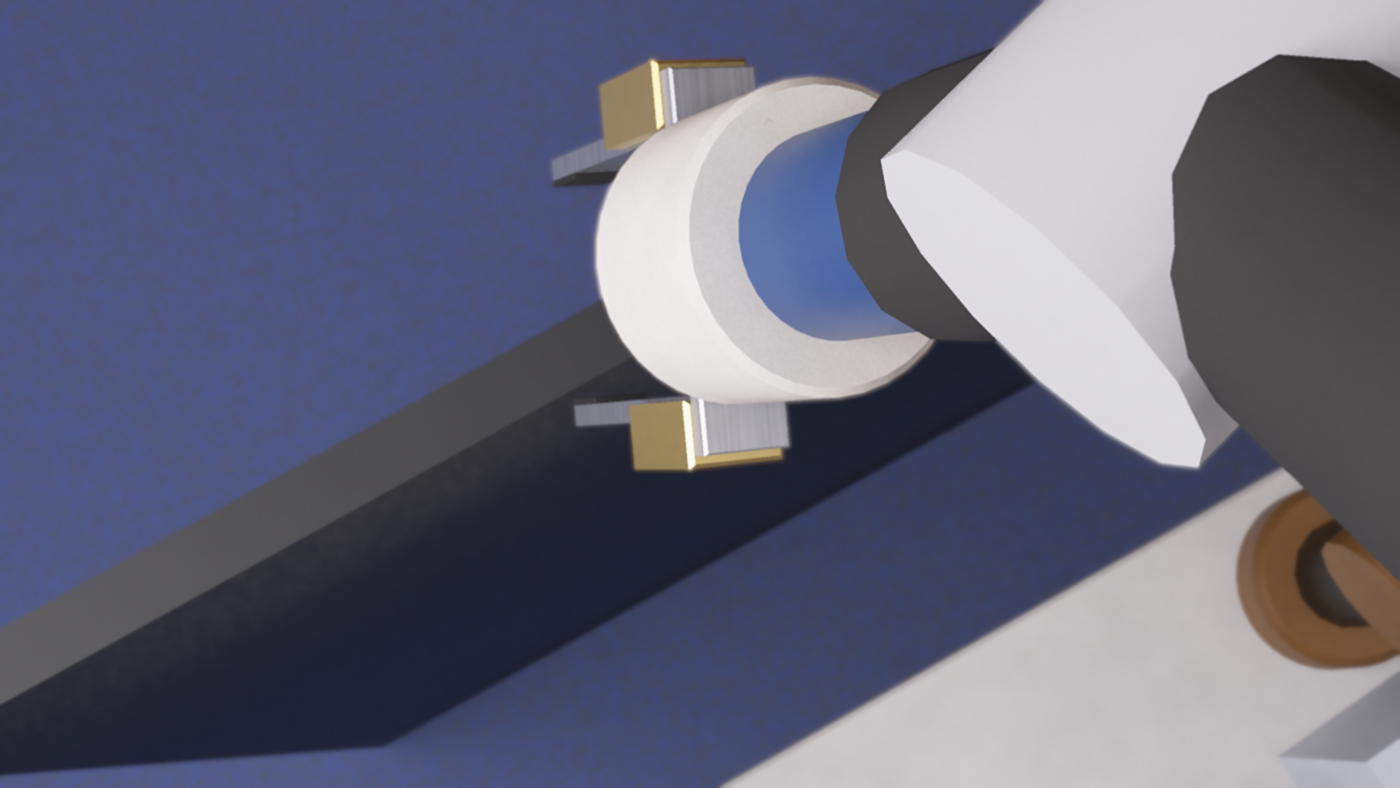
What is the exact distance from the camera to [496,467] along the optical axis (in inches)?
26.81

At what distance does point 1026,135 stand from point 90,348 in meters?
1.46

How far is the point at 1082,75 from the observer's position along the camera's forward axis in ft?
0.92

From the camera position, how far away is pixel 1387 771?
74.4 centimetres

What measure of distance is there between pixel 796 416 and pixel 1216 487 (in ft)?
2.36

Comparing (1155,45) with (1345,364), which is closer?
(1345,364)

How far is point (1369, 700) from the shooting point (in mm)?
849

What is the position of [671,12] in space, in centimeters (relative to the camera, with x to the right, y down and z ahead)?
(-2.3, -30.8, 167.9)

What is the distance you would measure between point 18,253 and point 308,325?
240 mm

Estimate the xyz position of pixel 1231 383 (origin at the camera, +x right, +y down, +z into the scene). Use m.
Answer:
(0.068, -0.001, 0.265)

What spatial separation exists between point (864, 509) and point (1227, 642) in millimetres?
749

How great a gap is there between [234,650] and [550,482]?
0.13 meters

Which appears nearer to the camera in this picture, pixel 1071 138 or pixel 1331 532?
pixel 1071 138

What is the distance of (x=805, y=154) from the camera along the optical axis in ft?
1.27

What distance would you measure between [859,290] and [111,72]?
1.42m

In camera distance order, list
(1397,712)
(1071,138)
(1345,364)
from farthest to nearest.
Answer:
1. (1397,712)
2. (1071,138)
3. (1345,364)

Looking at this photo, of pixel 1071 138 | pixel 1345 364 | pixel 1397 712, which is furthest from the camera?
pixel 1397 712

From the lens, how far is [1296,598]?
2.754 ft

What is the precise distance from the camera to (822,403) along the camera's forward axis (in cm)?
99.9

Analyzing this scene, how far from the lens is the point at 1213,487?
1.62 m

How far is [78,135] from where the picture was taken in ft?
5.47

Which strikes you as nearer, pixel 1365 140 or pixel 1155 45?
pixel 1365 140

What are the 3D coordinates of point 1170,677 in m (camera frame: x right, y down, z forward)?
(0.197, 0.119, 0.869)
